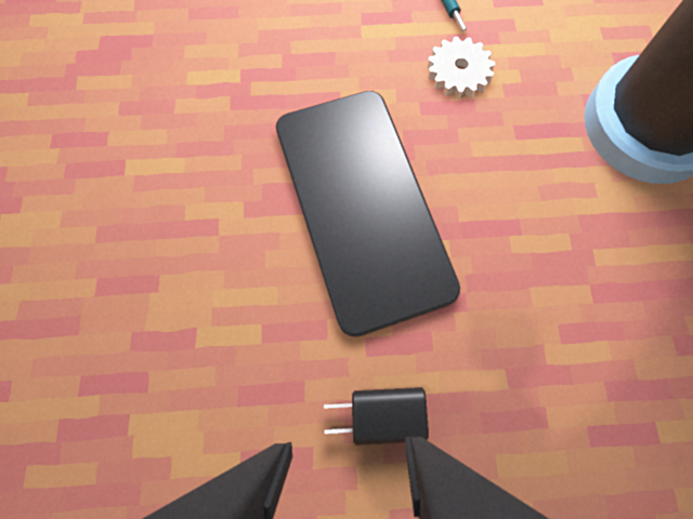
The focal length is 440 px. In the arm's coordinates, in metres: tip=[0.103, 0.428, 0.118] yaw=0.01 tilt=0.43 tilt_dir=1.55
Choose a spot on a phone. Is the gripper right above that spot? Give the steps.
Phone: at (365, 214)
Going straight down, the gripper lands at: (360, 424)
Error right in the picture ≈ 0.006 m
Error up in the picture ≈ 0.122 m
Picture right, in the arm's axes = (cos(yaw), sin(yaw)) = (cos(0.01), sin(0.01)) = (1.000, 0.010)
Picture up, in the arm's axes = (-sin(yaw), cos(yaw)) = (-0.010, 1.000)
Move = error right · picture right + error up · picture up = 0.006 · (1.000, 0.010) + 0.122 · (-0.010, 1.000) = (0.005, 0.122) m
Target = tip + move = (0.103, 0.428) + (0.005, 0.122) = (0.108, 0.550) m
Distance to move = √(0.005² + 0.122²) = 0.122 m
Lined up (within 0.02 m)? 0.122 ≥ 0.02, so no
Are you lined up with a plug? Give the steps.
Plug: at (387, 415)
Going straight down, the gripper lands at: (360, 424)
Error right in the picture ≈ 0.014 m
Error up in the picture ≈ 0.004 m
Picture right, in the arm's axes = (cos(yaw), sin(yaw)) = (cos(0.01), sin(0.01)) = (1.000, 0.010)
Picture up, in the arm's axes = (-sin(yaw), cos(yaw)) = (-0.010, 1.000)
Move = error right · picture right + error up · picture up = 0.014 · (1.000, 0.010) + 0.004 · (-0.010, 1.000) = (0.014, 0.004) m
Target = tip + move = (0.103, 0.428) + (0.014, 0.004) = (0.117, 0.432) m
Distance to move = √(0.014² + 0.004²) = 0.015 m
Lined up (within 0.02 m)? 0.015 < 0.02, so yes
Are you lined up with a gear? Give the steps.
Gear: at (455, 76)
Going straight down, the gripper lands at: (360, 424)
Error right in the picture ≈ 0.071 m
Error up in the picture ≈ 0.223 m
Picture right, in the arm's axes = (cos(yaw), sin(yaw)) = (cos(0.01), sin(0.01)) = (1.000, 0.010)
Picture up, in the arm's axes = (-sin(yaw), cos(yaw)) = (-0.010, 1.000)
Move = error right · picture right + error up · picture up = 0.071 · (1.000, 0.010) + 0.223 · (-0.010, 1.000) = (0.069, 0.224) m
Target = tip + move = (0.103, 0.428) + (0.069, 0.224) = (0.172, 0.652) m
Distance to move = √(0.069² + 0.224²) = 0.234 m
Lined up (within 0.02 m)? 0.234 ≥ 0.02, so no
